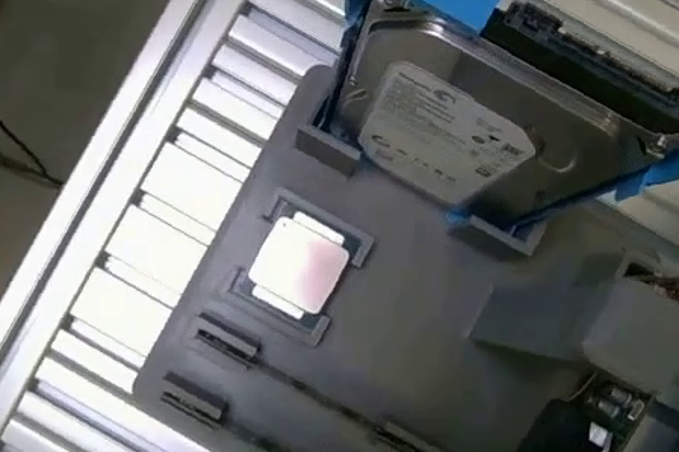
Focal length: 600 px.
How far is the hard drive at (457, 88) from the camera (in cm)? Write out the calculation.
True size ~ 9.8 cm
Edges: (359, 33), (615, 176)
Apparent size = sqrt((615 - 359)**2 + (176 - 33)**2) = 293 px
Depth = focal length * true size / apparent size = 600 * 9.8 / 293 = 20.1 cm
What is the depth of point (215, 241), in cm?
32.0
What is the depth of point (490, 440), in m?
0.316
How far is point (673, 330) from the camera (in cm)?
17.9
